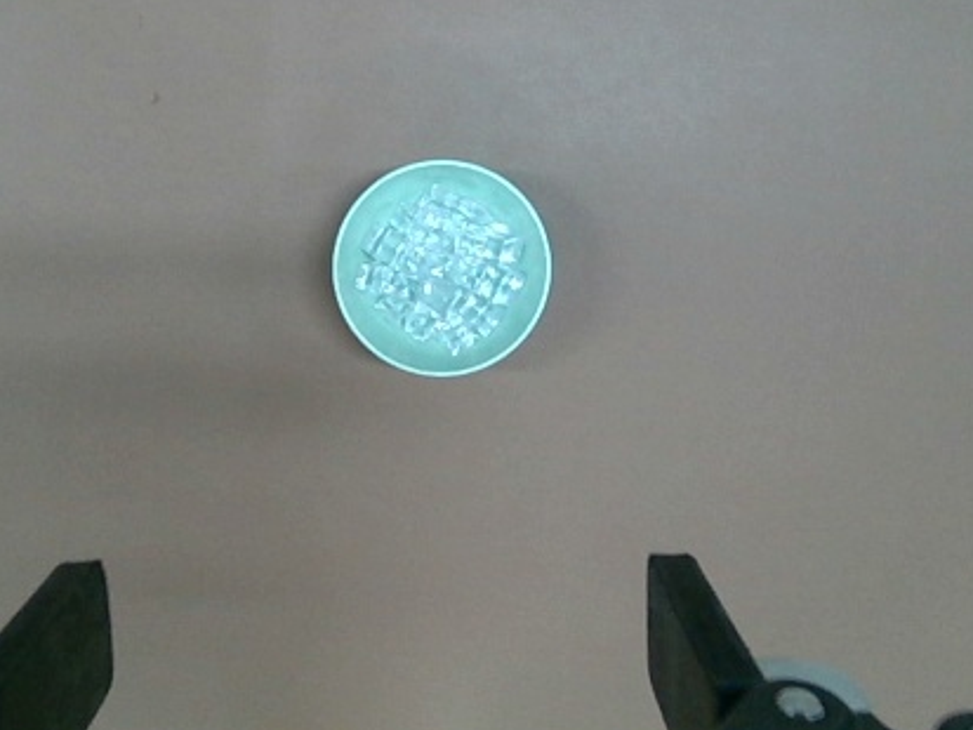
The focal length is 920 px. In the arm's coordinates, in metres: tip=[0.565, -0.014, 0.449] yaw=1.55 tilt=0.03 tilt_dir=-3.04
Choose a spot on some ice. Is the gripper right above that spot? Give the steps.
Ice: pixel (446, 260)
Where the gripper would land: (418, 275)
Gap right in the image ≈ 0.018 m
Gap up in the image ≈ 0.010 m
Image right, in the arm's axes = (cos(yaw), sin(yaw)) = (cos(1.55), sin(1.55)) = (0.021, 1.000)
Image up, in the arm's axes = (-sin(yaw), cos(yaw)) = (-1.000, 0.021)
Move = gap right × image right + gap up × image up = 0.018 × (0.021, 1.000) + 0.010 × (-1.000, 0.021) = (-0.010, 0.018) m
Target = tip + move = (0.565, -0.014) + (-0.010, 0.018) = (0.555, 0.004) m
Distance to move = √((-0.010)² + 0.018²) = 0.021 m
Lined up (within 0.02 m)? 0.021 ≥ 0.02, so no
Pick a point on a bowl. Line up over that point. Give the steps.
Bowl: pixel (361, 290)
Where the gripper would land: (418, 275)
Gap right in the image ≈ -0.037 m
Gap up in the image ≈ -0.009 m
Image right, in the arm's axes = (cos(yaw), sin(yaw)) = (cos(1.55), sin(1.55)) = (0.021, 1.000)
Image up, in the arm's axes = (-sin(yaw), cos(yaw)) = (-1.000, 0.021)
Move = gap right × image right + gap up × image up = -0.037 × (0.021, 1.000) + (-0.009) × (-1.000, 0.021) = (0.008, -0.037) m
Target = tip + move = (0.565, -0.014) + (0.008, -0.037) = (0.573, -0.051) m
Distance to move = √(0.008² + (-0.037)²) = 0.038 m
Lined up before the move (within 0.02 m)? 0.038 ≥ 0.02, so no
